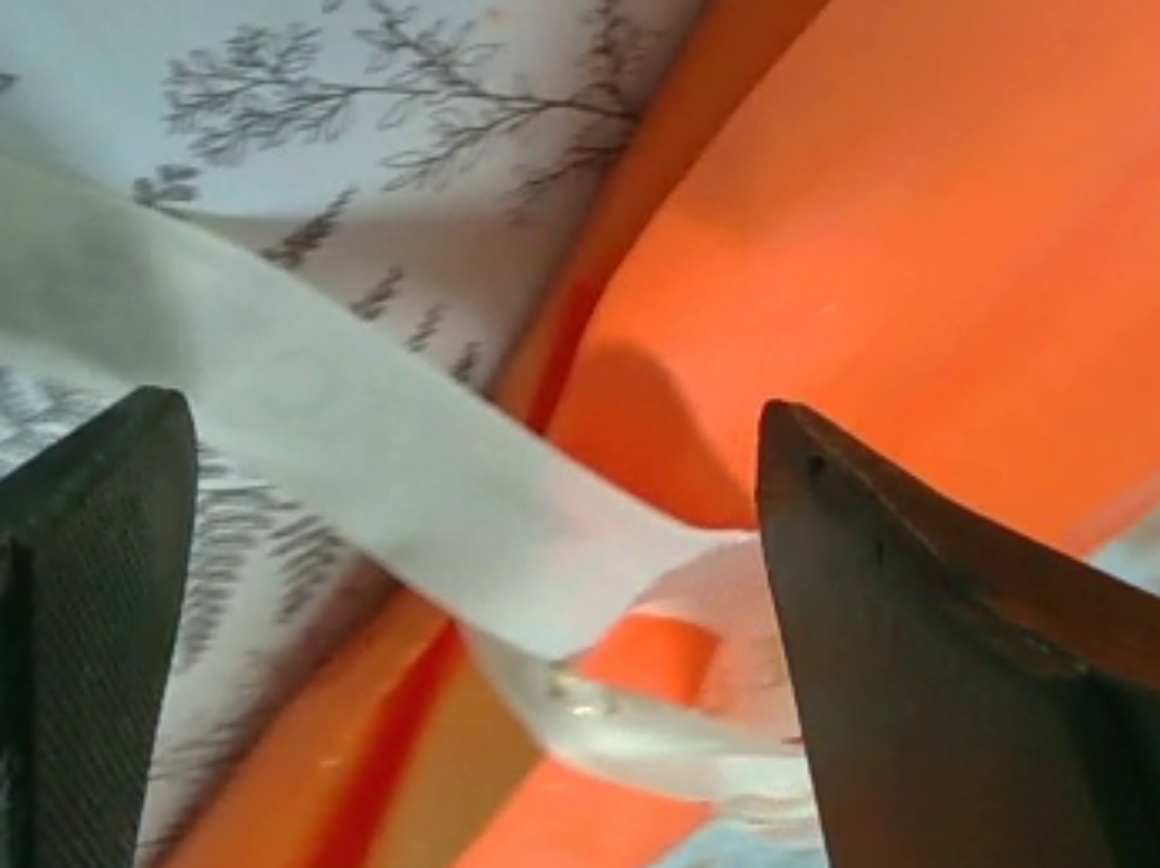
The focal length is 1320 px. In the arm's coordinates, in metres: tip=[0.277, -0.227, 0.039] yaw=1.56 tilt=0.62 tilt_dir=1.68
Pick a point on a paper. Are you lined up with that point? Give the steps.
Paper: pixel (1077, 115)
Going straight down, the gripper lands at: (342, 266)
Error right in the image ≈ 0.089 m
Error up in the image ≈ 0.009 m
Image right, in the arm's axes = (cos(yaw), sin(yaw)) = (cos(1.56), sin(1.56)) = (0.011, 1.000)
Image up, in the arm's axes = (-sin(yaw), cos(yaw)) = (-1.000, 0.011)
Move = error right * image right + error up * image up = 0.089 * (0.011, 1.000) + 0.009 * (-1.000, 0.011) = (-0.008, 0.089) m
New position = tip + move = (0.277, -0.227) + (-0.008, 0.089) = (0.269, -0.138) m
Distance to move = sqrt((-0.008)^2 + 0.089^2) = 0.089 m
Lined up (within 0.02 m)? 0.089 >= 0.02, so no
